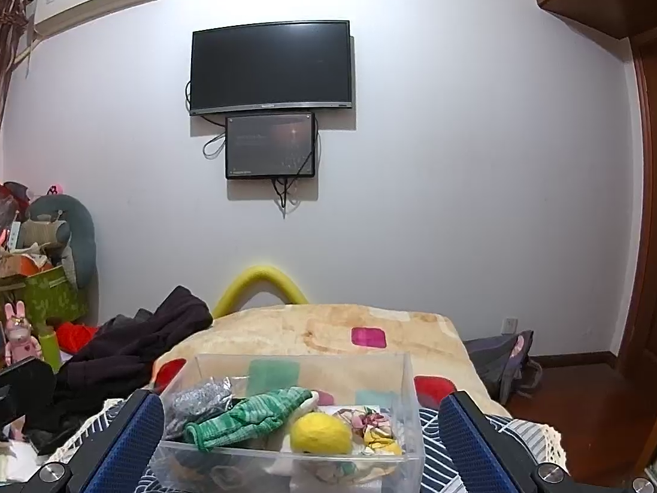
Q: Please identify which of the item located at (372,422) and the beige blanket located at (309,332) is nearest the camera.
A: It looks like the item located at (372,422) is nearer.
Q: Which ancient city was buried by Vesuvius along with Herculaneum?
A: Pompeii
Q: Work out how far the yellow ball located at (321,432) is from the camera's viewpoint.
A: About 270 millimeters from the camera.
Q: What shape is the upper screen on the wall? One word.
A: Rectangular
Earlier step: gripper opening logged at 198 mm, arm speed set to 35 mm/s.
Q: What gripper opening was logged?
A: The logged gripper opening was 198 mm.
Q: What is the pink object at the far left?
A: It is a pink rabbit figure.
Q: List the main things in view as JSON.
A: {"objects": ["wall-mounted screens", "clear plastic bin", "green patterned cloth", "yellow rounded object", "beige blanket", "dark clothing", "pink rabbit figure", "grey bag", "yellow curved tube"]}
